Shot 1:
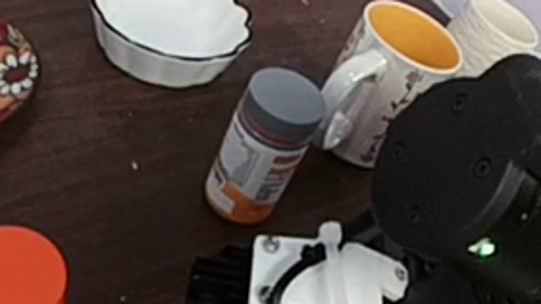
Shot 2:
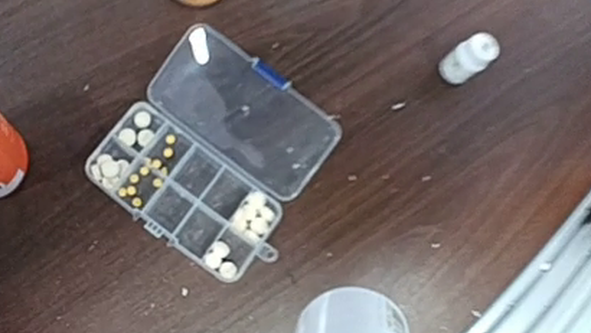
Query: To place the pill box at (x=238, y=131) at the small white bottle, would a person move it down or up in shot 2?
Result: up
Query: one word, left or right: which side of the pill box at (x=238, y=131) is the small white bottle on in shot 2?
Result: right
